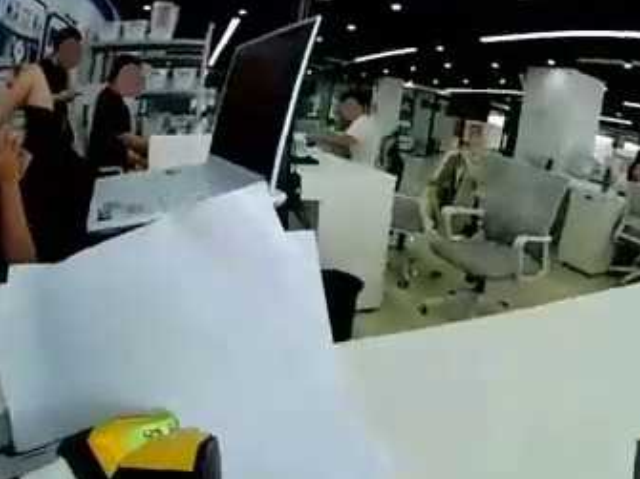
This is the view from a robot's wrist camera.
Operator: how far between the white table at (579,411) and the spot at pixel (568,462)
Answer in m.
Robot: 0.088 meters
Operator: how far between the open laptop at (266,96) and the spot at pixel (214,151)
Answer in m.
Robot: 0.234 meters
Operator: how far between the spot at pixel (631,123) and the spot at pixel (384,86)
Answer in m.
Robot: 3.384 meters
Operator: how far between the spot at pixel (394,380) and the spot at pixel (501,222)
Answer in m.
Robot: 2.060 meters
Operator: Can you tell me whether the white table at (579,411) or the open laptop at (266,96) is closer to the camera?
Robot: the white table
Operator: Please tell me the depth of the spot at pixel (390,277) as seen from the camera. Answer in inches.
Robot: 106.9 inches
